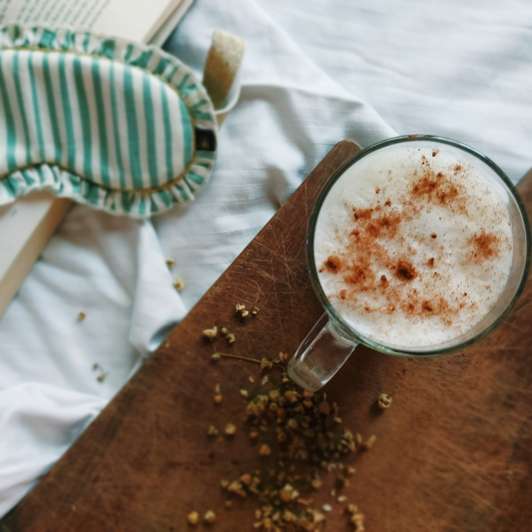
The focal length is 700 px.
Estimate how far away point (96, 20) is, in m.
0.32
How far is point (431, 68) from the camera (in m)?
0.34
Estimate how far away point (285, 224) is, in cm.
30.8
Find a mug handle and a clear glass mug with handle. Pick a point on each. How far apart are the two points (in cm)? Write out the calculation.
Mug handle: at (319, 355), depth ≈ 28.3 cm
Clear glass mug with handle: at (347, 336), depth ≈ 27.9 cm
Offset in the image plane ≈ 1.3 cm
Depth offset = 28.3 − 27.9 = 0.4 cm
Total distance = √(offset in the image plane² + depth offset²) = √(1.3² + 0.4²) = 1.4 cm
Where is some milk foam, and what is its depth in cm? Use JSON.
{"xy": [412, 247], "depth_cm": 27.2}
